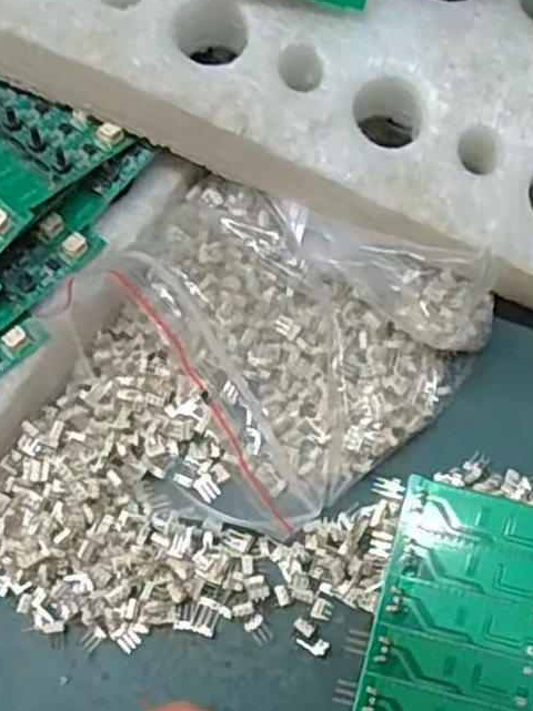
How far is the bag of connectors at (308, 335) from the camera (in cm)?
32.3
